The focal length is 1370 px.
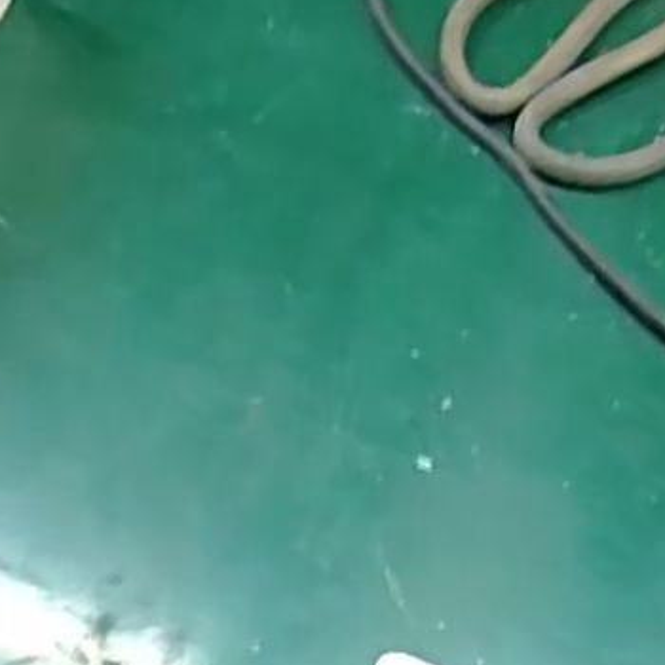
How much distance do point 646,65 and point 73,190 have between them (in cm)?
23.1

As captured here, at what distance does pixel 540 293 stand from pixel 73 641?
206mm

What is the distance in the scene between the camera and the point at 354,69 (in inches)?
21.95

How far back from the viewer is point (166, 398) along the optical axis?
496 millimetres

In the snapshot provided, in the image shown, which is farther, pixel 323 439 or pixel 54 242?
pixel 54 242

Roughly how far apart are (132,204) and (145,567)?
0.479 feet

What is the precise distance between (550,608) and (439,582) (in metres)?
0.039

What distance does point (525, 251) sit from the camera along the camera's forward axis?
1.667 feet

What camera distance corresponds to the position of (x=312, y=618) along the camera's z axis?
0.459 metres

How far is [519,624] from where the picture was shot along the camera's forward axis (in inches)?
18.06

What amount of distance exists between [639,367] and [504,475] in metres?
0.062

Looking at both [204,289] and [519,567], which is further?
[204,289]

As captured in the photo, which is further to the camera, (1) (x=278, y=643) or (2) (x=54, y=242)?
(2) (x=54, y=242)

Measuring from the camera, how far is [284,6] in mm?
578

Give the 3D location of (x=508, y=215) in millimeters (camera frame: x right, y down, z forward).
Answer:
(67, -44, 518)

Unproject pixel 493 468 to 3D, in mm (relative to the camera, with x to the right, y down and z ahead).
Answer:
(56, 47, 474)

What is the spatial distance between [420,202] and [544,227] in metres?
0.048

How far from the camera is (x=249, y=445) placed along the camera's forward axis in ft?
1.592

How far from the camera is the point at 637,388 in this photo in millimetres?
481

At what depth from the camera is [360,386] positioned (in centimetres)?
48.6

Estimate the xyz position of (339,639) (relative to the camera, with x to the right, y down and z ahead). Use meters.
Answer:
(0.002, 0.104, 0.456)
